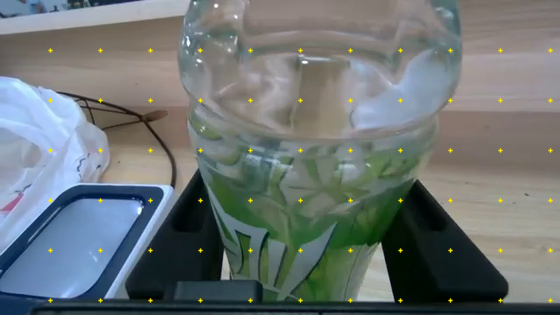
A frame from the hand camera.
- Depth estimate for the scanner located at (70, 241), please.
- 184 mm.
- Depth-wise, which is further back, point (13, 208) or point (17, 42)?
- Point (17, 42).
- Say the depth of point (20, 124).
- 365 mm.
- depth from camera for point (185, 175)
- 353 mm.
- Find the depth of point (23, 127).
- 366 mm.
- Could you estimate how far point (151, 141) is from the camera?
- 432 mm.
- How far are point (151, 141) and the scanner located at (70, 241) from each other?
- 267 mm.
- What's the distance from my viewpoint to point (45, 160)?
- 383 mm.
